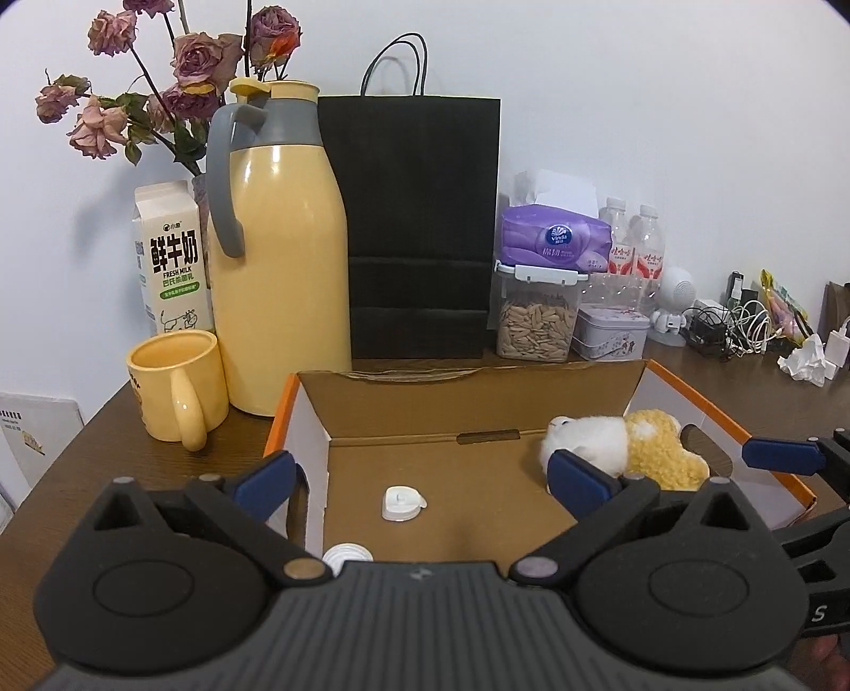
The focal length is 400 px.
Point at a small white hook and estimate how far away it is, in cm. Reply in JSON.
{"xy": [402, 503], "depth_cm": 25.7}
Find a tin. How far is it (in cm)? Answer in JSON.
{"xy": [610, 332], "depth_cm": 49.4}
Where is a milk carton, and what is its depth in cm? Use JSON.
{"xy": [170, 255], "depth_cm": 36.7}
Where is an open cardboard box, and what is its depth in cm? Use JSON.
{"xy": [402, 403], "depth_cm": 31.9}
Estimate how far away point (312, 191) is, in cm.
31.1
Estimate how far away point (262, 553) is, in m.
0.06
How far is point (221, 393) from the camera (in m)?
0.34
